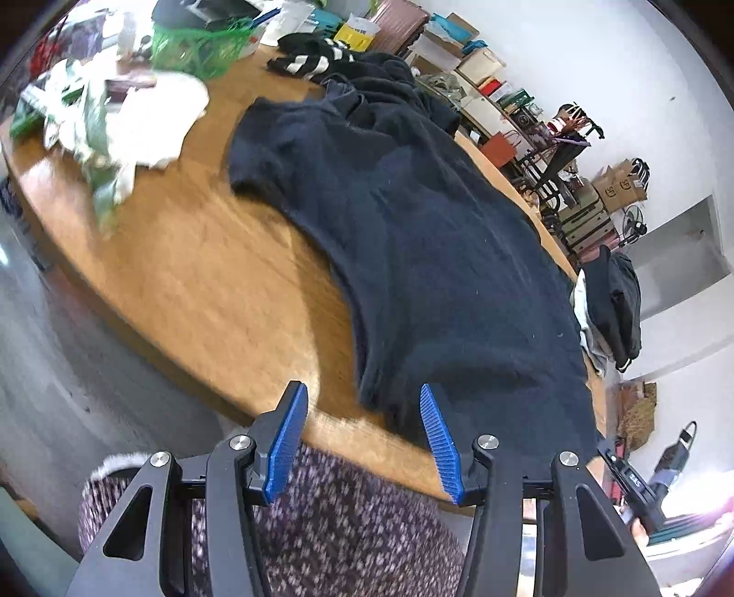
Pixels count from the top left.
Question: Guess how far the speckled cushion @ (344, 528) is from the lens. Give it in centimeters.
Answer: 9.3 centimeters

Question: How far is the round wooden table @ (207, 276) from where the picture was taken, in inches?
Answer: 5.3 inches

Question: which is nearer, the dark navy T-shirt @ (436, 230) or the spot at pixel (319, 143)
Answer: the spot at pixel (319, 143)

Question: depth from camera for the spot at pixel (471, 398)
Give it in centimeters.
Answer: 20.9 centimeters

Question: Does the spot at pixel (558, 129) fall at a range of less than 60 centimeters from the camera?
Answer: nope

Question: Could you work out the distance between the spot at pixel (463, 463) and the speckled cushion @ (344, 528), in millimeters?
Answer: 64 millimeters

